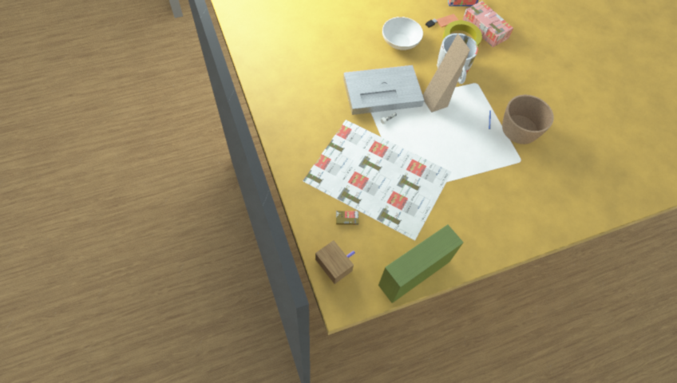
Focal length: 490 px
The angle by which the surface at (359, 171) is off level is 0°.
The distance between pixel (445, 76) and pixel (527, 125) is 10 in.
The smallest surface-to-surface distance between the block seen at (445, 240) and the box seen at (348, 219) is 5 in.
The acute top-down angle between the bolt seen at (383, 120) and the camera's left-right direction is 36°.
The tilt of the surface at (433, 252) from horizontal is 0°.
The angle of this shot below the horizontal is 62°.
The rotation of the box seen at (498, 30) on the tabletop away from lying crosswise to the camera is 55°.
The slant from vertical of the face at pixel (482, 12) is 90°.
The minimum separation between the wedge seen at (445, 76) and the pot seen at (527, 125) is 5 in.
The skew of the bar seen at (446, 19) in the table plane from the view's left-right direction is 25°.
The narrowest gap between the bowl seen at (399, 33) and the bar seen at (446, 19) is 3 in.
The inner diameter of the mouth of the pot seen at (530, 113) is 4 in.
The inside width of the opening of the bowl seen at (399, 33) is 4 in.
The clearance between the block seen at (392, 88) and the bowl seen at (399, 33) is 2 in.
